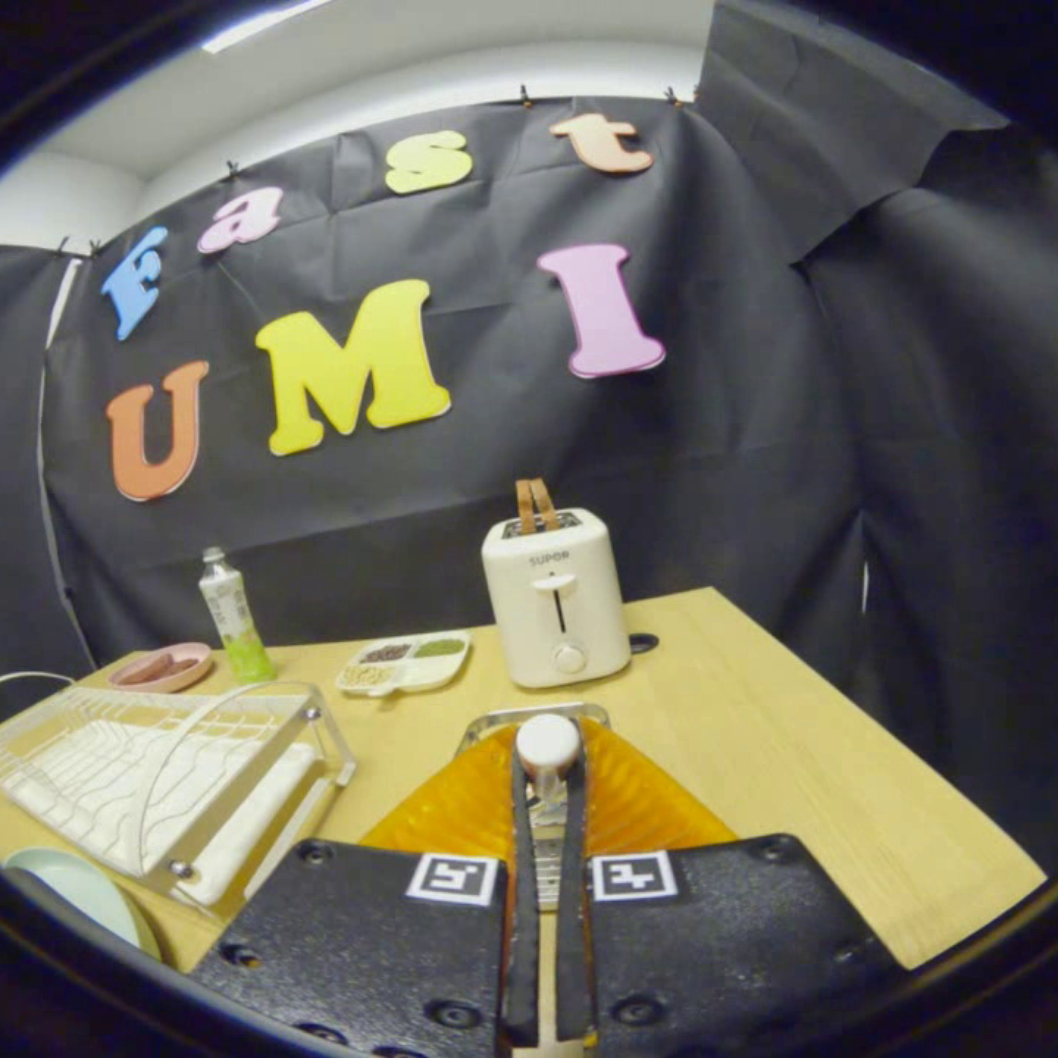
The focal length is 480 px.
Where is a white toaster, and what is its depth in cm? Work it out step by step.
Location: (553, 582)
Opposite edges: (495, 610), (617, 585)
Apparent span = √((617 - 495)² + (610 - 585)²) = 125 px
Actual span ≈ 11.3 cm
Depth = focal length · actual span / apparent span = 480 · 11.3 / 125 = 43.4 cm
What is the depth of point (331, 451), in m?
0.699
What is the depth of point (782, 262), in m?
0.647
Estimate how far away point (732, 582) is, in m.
0.757
